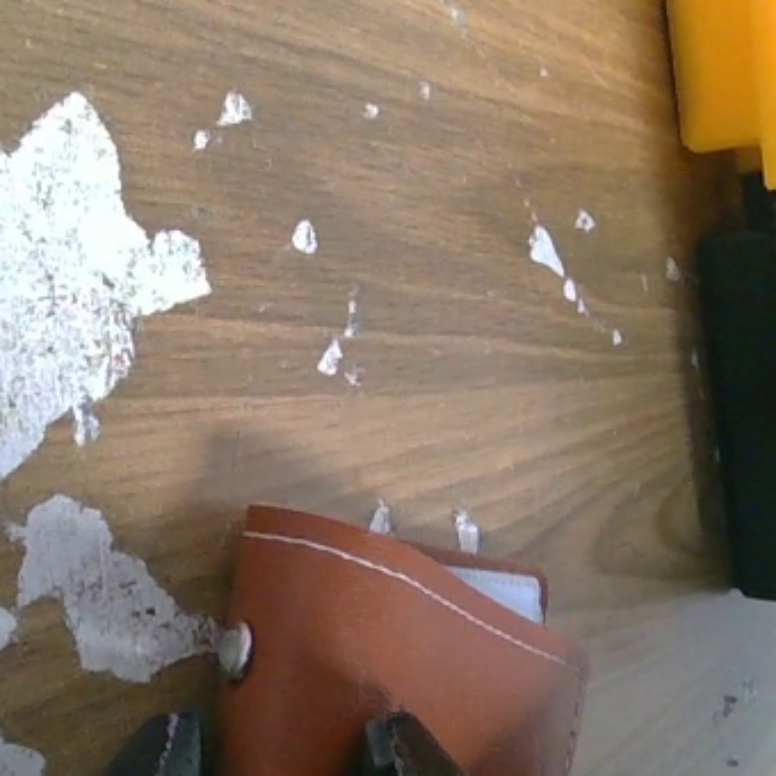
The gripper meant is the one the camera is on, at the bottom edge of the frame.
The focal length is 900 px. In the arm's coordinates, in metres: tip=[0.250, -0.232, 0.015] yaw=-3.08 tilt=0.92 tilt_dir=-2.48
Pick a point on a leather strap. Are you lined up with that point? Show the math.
Leather strap: pixel (368, 628)
Going straight down, the gripper lands at: (277, 771)
Gap right in the image ≈ 0.006 m
Gap up in the image ≈ 0.016 m
Image right, in the arm's axes = (cos(yaw), sin(yaw)) = (cos(-3.08), sin(-3.08)) = (-0.998, -0.062)
Image up, in the arm's axes = (-sin(yaw), cos(yaw)) = (0.062, -0.998)
Move = gap right · image right + gap up · image up = 0.006 · (-0.998, -0.062) + 0.016 · (0.062, -0.998) = (-0.005, -0.016) m
Target = tip + move = (0.250, -0.232) + (-0.005, -0.016) = (0.245, -0.248) m
Length of the move = √((-0.005)² + (-0.016)²) = 0.017 m
Lined up (within 0.02 m)? 0.017 < 0.02, so yes
